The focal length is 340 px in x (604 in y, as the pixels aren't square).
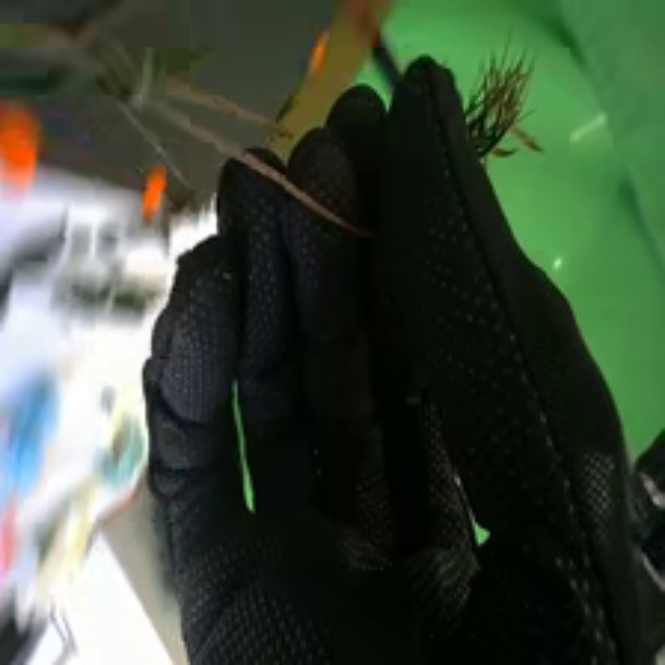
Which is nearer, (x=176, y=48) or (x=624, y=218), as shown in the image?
(x=176, y=48)

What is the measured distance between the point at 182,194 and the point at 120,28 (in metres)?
0.10

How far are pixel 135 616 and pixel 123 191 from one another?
300.7 cm

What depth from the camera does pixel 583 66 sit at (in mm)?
1050

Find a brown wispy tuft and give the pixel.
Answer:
[500,105]

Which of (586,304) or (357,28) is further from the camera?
(586,304)

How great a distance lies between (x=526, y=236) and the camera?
46.92 inches

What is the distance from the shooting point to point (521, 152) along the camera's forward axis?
114.5 centimetres

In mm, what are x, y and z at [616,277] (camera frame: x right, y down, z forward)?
(943, -99, 1118)

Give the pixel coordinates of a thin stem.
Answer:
(244, 158)

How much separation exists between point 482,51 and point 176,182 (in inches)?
46.77

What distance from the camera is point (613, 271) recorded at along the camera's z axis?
1.12 meters

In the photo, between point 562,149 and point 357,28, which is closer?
point 357,28

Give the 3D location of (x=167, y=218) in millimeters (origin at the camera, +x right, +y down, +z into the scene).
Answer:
(-130, -49, 258)

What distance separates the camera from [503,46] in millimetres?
1115

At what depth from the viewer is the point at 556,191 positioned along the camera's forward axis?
3.706 ft

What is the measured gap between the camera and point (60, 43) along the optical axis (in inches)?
5.83

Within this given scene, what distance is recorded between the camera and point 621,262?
1.10 metres

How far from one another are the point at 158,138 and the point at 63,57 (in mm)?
64
